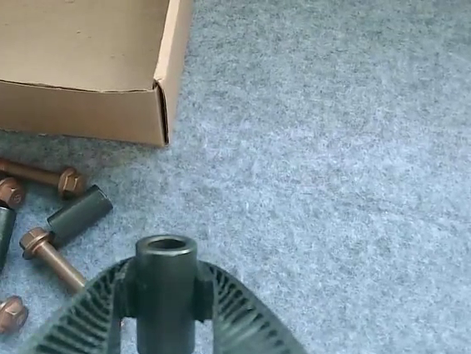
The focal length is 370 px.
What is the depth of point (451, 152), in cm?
25.1
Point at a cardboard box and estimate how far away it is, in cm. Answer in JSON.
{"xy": [62, 100], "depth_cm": 20.0}
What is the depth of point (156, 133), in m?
0.228
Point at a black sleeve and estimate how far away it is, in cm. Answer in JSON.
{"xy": [164, 305], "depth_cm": 10.8}
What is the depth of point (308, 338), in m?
0.210
